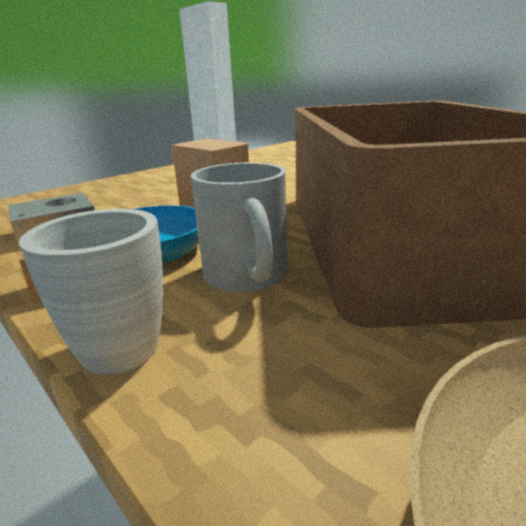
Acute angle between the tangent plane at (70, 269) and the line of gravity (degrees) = 1 degree
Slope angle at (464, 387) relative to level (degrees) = 54 degrees
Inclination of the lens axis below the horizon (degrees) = 25 degrees
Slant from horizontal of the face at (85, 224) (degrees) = 89 degrees
